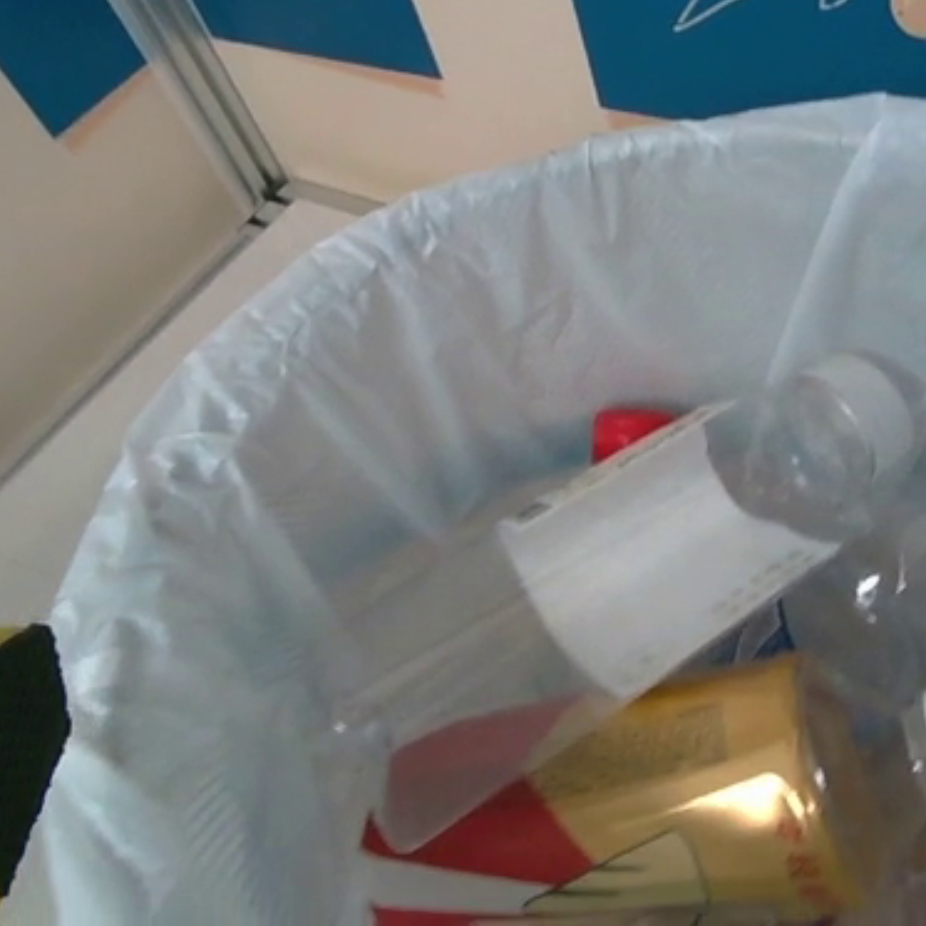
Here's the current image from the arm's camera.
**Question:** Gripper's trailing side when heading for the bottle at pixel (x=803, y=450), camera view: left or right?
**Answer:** Left.

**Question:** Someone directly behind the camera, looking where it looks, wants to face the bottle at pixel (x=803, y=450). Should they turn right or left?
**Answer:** Right.

